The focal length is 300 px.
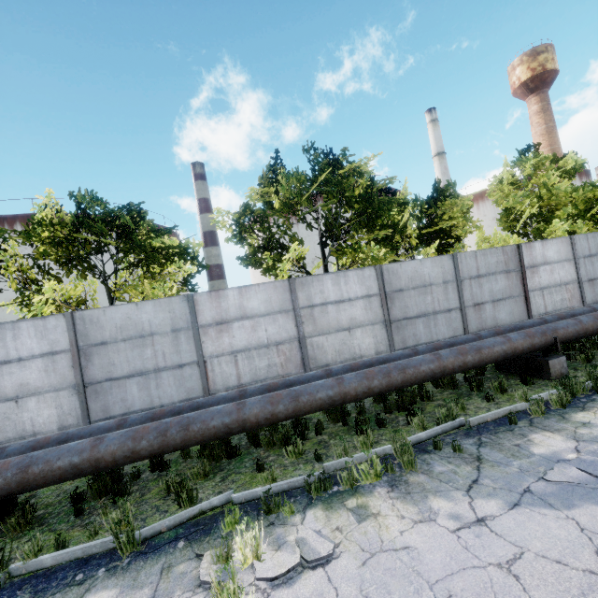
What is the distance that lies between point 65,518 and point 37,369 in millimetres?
3748

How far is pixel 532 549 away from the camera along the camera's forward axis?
310 centimetres

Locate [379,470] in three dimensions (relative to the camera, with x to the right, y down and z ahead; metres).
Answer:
(1.26, 2.66, 4.64)

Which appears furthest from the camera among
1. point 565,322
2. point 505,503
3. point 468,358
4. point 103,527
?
point 565,322

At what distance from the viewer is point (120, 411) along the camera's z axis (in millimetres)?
7656

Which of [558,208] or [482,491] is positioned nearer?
[482,491]

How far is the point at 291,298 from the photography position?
29.4ft

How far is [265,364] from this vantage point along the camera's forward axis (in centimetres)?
864

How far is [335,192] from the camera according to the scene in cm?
1043

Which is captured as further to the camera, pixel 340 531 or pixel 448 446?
pixel 448 446

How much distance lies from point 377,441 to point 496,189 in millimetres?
16343

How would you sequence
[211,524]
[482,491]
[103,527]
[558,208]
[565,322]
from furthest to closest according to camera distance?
[558,208] > [565,322] > [103,527] > [211,524] > [482,491]

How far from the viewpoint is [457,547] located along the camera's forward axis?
10.8 feet

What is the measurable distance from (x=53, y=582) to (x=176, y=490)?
5.29 ft

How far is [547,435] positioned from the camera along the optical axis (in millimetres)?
5066

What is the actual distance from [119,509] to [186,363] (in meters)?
3.79

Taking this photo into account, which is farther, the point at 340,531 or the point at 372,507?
the point at 372,507

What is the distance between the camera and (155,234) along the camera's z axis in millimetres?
12016

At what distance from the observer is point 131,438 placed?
5.05 metres

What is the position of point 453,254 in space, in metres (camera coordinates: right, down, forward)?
(5.30, -1.52, 10.24)

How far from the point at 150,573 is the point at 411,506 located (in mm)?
3385

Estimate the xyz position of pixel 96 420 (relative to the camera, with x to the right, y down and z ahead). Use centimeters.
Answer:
(-508, 306, 752)

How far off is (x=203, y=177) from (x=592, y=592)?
75143 mm
